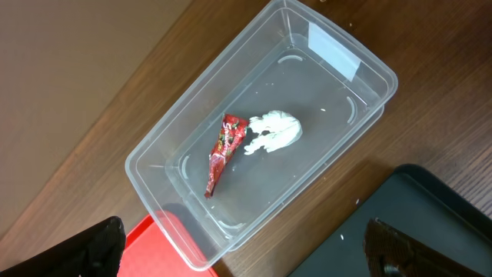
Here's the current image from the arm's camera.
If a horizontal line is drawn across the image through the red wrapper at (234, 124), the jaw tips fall below it.
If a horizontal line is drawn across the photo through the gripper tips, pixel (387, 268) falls below it.
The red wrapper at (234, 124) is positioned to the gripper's left.
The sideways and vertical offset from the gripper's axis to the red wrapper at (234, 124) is 1.6 cm left and 7.0 cm down.
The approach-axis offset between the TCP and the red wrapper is 28.8 cm.
